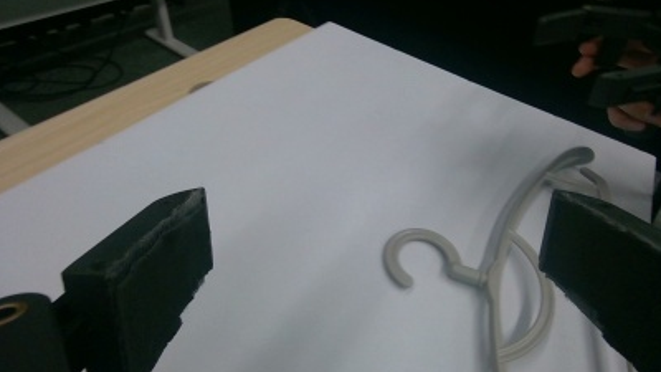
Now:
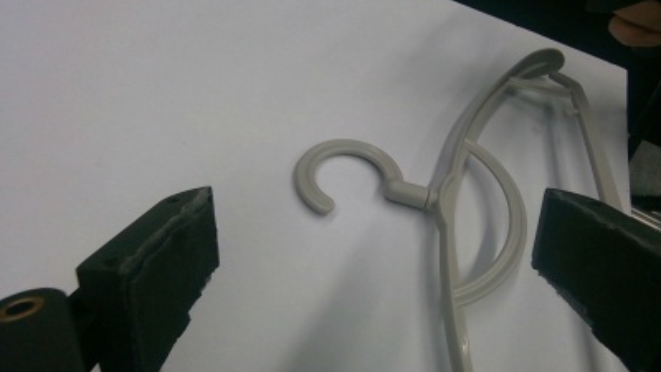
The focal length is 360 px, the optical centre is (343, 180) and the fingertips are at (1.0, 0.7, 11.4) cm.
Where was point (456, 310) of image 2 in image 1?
[501, 365]
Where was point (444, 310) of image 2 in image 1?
[492, 365]
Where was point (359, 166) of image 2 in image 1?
[430, 250]
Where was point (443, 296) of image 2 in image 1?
[491, 354]
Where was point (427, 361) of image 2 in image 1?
out of view
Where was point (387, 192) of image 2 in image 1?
[450, 272]
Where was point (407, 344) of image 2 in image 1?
out of view
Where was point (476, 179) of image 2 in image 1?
[517, 264]
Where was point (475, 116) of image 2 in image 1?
[517, 208]
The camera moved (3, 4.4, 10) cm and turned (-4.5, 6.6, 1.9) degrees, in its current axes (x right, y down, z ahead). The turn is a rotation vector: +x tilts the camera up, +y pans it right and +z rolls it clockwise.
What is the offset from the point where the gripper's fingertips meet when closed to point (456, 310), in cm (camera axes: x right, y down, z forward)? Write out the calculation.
In image 1: (501, 365)
Lens distortion: small
Without the rotation = (501, 365) rotated by (4.5, -6.6, -1.9) degrees = (454, 320)
Shift in y = 320 - 310 = 10 px
Pixels from centre = 320 - 180 = 140 px
Depth = (focal length * move down - pixels from centre * move ahead) / shift = (360 * 4.4 - 140 * 10) / 10 = (1584 - 1400) / 10 = 184 / 10 = 18.4 cm
Right of the camera = (x - centre x) * depth / focal length = (456 - 343) * 18.4 / 360 = 5.8 cm
Down from the camera = (y - centre y) * depth / focal length = (310 - 180) * 18.4 / 360 = 6.6 cm
From the fingertips = (right, down, depth) - fingertips = (5.8, 6.6, 18.4) - (1.0, 0.7, 11.4) = (4.8, 5.9, 7.0) cm
Is that point where the fingertips would close? no
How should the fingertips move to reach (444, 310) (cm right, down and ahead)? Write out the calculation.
In image 1: (492, 365)
Lens distortion: small
Without the rotation = (492, 365) rotated by (4.5, -6.6, -1.9) degrees = (446, 320)
Shift in y = 320 - 310 = 10 px
Pixels from centre = 320 - 180 = 140 px
Depth = (focal length * move down - pixels from centre * move ahead) / shift = (360 * 4.4 - 140 * 10) / 10 = (1584 - 1400) / 10 = 184 / 10 = 18.4 cm
Right of the camera = (x - centre x) * depth / focal length = (444 - 343) * 18.4 / 360 = 5.2 cm
Down from the camera = (y - centre y) * depth / focal length = (310 - 180) * 18.4 / 360 = 6.6 cm
From the fingertips = (right, down, depth) - fingertips = (5.2, 6.6, 18.4) - (1.0, 0.7, 11.4) = (4.2, 5.9, 7.0) cm
Is that point where the fingertips would close? no
